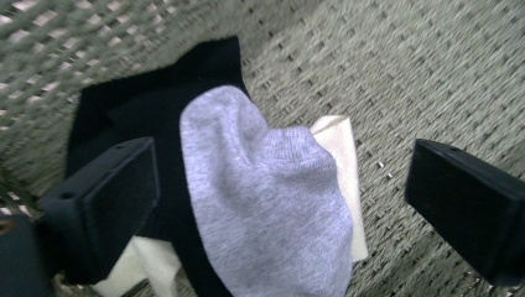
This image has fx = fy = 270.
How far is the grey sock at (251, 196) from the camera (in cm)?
13.0
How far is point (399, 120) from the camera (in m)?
0.18
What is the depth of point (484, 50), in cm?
19.2
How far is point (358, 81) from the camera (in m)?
0.18
